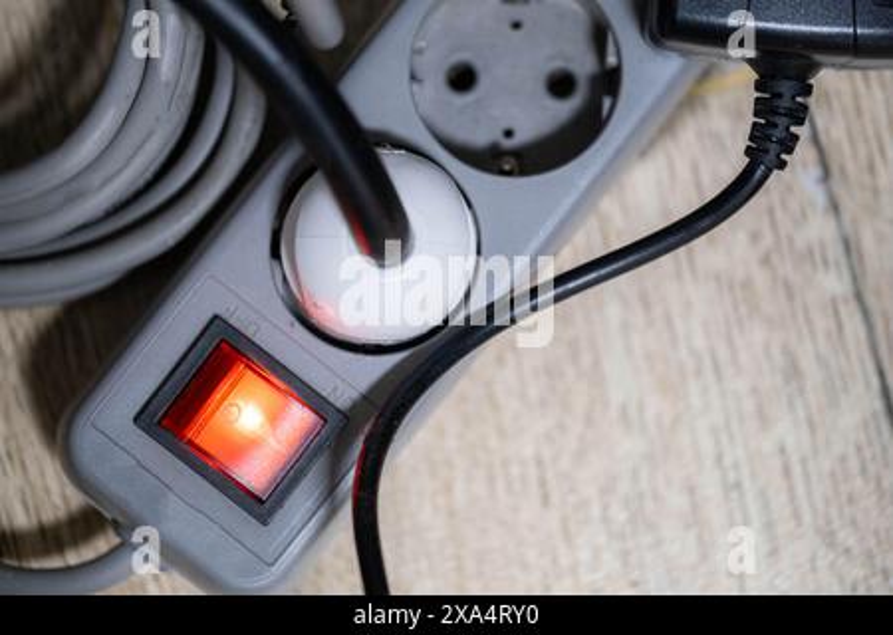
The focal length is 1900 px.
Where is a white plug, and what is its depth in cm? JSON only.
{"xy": [405, 272], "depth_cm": 35.3}
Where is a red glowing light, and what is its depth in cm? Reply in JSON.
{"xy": [243, 421], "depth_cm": 36.5}
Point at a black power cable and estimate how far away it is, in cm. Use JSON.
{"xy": [568, 286], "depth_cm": 35.4}
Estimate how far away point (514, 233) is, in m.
0.369
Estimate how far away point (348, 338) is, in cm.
36.4
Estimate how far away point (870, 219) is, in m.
0.408
